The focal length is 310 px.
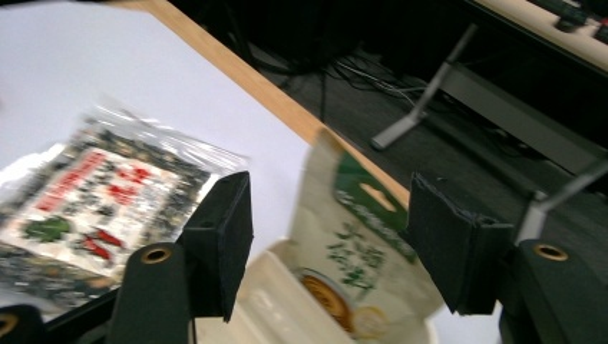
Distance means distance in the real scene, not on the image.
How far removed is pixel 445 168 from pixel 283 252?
1497 millimetres

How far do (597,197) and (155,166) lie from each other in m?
2.330

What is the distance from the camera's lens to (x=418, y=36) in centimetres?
185.8

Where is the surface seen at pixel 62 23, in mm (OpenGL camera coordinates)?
(-369, 228, -474)

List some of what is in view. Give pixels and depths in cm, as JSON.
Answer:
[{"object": "packet", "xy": [352, 251], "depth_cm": 23.6}]

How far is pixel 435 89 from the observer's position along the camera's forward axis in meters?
1.551

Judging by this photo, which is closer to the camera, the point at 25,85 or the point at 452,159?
the point at 25,85

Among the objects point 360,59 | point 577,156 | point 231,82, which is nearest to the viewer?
point 231,82

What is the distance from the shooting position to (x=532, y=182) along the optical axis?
1.699 meters

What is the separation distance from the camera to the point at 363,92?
6.039ft

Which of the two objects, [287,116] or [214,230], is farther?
[287,116]

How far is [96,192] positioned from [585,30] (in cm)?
140.0

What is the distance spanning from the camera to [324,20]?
1535 millimetres

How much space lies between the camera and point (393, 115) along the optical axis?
177.3 cm

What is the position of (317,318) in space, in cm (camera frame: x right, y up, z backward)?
(1.1, -11.7, -24.7)

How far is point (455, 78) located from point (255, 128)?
138.8 cm

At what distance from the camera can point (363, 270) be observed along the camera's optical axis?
233 millimetres

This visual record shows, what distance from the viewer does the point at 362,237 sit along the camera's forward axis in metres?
0.223
